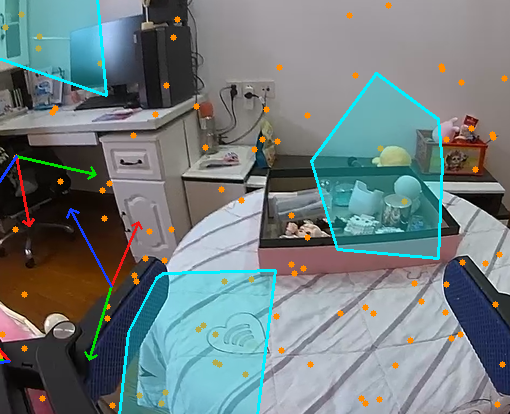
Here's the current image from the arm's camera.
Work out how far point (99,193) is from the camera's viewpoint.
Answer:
I'd estimate 2181 mm.
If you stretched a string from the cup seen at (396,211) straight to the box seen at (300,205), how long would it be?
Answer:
Just about 148 mm.
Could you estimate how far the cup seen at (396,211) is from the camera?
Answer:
Somewhere near 478 mm.
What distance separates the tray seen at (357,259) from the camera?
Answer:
I'd estimate 426 mm.
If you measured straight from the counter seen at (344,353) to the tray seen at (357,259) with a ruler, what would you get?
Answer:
About 146 mm apart.
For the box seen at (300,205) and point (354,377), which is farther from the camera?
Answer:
The more distant is the box seen at (300,205).
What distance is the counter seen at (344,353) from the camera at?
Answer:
I'd say 317 mm.
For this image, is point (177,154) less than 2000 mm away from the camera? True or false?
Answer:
true
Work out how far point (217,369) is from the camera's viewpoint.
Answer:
Its depth is about 316 mm.
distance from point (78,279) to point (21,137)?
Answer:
Around 842 mm.
